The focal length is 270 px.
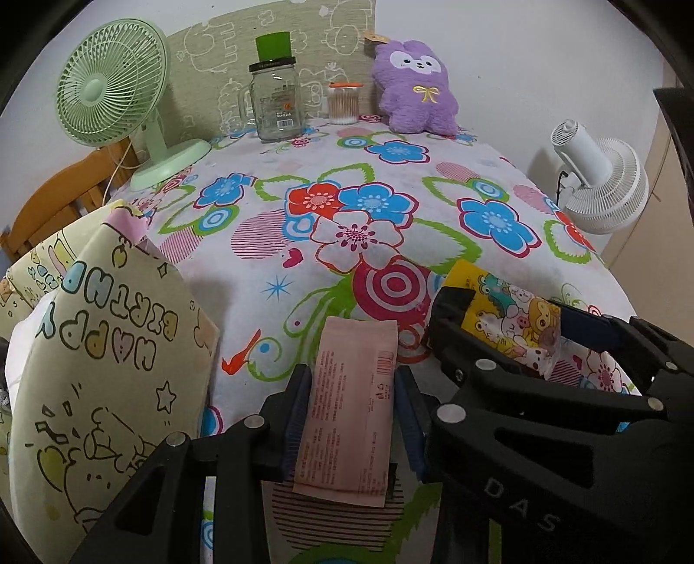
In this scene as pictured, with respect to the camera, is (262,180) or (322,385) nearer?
(322,385)

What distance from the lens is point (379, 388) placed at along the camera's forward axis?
4.49 inches

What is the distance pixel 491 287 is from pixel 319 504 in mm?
133

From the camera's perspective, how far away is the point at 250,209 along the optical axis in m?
0.23

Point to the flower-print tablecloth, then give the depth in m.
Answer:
(479,160), 0.294 m

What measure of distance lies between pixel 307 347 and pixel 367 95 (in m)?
0.52

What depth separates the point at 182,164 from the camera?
333mm

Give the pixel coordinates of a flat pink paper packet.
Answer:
(349, 408)

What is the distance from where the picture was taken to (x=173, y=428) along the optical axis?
0.276ft

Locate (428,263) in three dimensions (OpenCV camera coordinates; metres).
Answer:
(0.053, -0.027, 0.174)

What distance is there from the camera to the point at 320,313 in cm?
15.3

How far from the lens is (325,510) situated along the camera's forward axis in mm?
90

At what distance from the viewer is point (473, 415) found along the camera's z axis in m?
0.06

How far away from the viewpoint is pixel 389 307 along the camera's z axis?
0.15 meters

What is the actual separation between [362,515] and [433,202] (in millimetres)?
236

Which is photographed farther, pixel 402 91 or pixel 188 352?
pixel 402 91

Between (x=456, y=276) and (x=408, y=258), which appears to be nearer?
(x=456, y=276)

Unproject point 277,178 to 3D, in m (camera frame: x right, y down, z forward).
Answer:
(-0.079, -0.136, 0.263)

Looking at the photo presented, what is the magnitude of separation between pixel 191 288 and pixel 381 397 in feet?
0.49
